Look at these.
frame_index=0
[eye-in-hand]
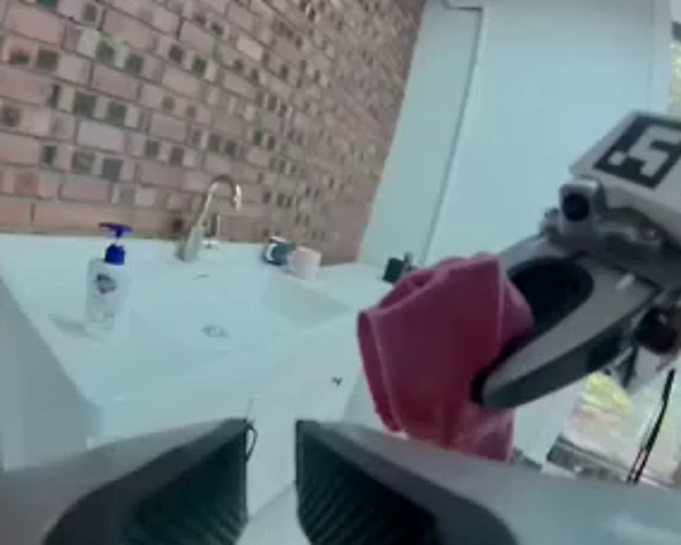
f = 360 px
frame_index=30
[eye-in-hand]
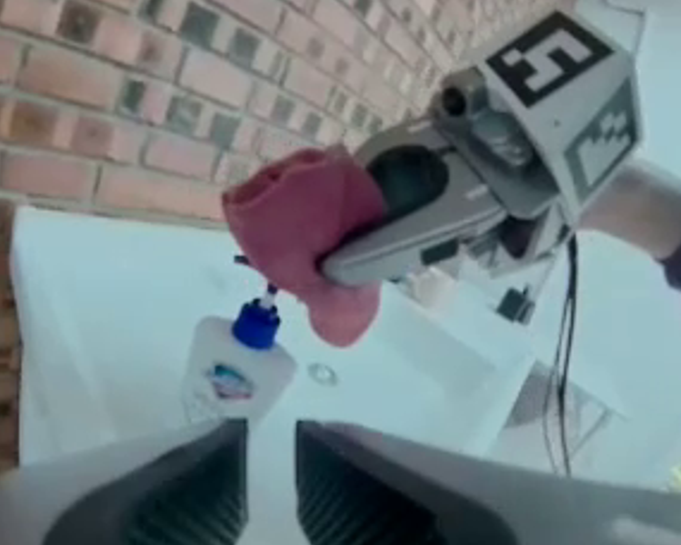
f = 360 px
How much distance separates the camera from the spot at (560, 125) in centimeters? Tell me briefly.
About 14.2cm.

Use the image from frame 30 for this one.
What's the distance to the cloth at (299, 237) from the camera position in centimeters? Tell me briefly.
The cloth at (299, 237) sits about 18.6cm away.

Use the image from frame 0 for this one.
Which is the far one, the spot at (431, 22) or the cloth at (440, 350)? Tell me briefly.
The spot at (431, 22) is the farther one.

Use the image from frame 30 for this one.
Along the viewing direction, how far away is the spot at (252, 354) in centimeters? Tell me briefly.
Depth: 22.8cm.

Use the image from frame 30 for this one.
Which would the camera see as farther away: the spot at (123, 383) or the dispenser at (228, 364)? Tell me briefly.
The spot at (123, 383) is more distant.

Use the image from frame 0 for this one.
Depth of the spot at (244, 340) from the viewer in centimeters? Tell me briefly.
I'd say 89.8cm.

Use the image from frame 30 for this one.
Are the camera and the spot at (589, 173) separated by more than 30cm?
Nope.

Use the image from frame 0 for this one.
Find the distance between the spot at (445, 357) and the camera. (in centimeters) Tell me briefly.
It's roughly 16.6cm from the lens.

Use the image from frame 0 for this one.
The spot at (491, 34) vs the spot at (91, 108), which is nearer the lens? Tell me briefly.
The spot at (91, 108) sits closer.

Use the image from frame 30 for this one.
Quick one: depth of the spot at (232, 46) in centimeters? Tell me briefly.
About 43.6cm.

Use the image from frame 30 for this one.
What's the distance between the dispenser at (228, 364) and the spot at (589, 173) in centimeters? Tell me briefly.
I'd say 23.5cm.

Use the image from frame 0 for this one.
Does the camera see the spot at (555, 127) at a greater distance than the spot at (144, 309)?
Yep.

